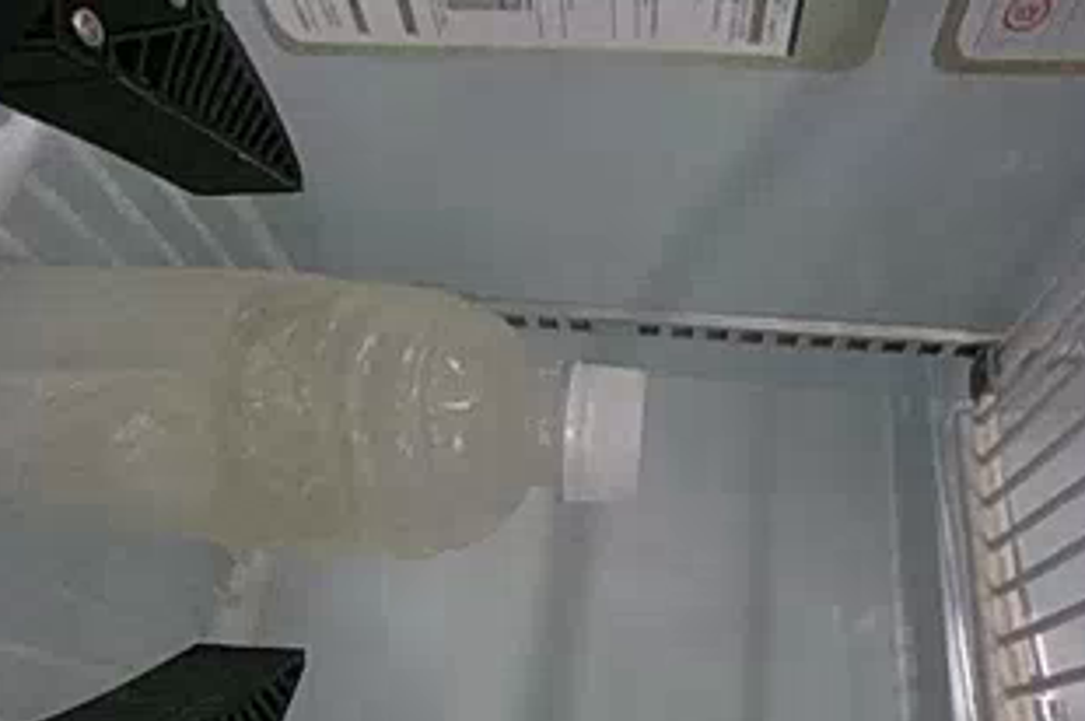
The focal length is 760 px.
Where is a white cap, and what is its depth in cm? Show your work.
Pixel: (610, 390)
Edge pixels: (605, 369), (605, 498)
Size in the image = 498 - 369 = 129 px
Real size ≈ 2.8 cm
Depth = focal length * real size / size in the image = 760 * 2.8 / 129 = 16.5 cm
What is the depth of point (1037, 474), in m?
0.248
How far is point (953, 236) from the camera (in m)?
0.249
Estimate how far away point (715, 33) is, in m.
0.196
